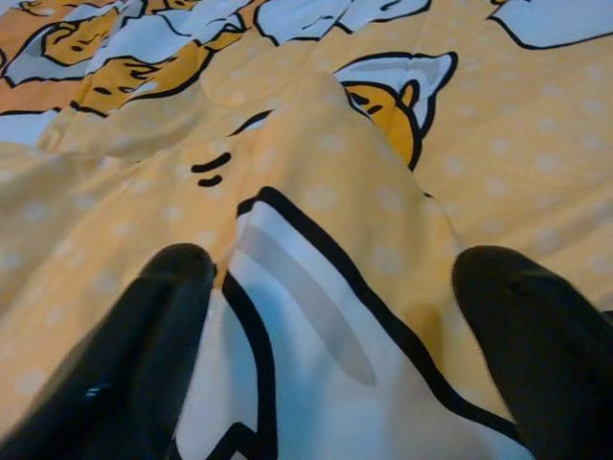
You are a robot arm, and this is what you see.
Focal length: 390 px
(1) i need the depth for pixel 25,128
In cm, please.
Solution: 34.2
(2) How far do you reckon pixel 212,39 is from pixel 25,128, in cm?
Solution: 19.0
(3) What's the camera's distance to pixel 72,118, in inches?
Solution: 12.3
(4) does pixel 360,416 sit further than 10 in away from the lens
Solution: no
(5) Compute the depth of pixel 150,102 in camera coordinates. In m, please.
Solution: 0.313
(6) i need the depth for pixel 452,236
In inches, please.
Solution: 6.0
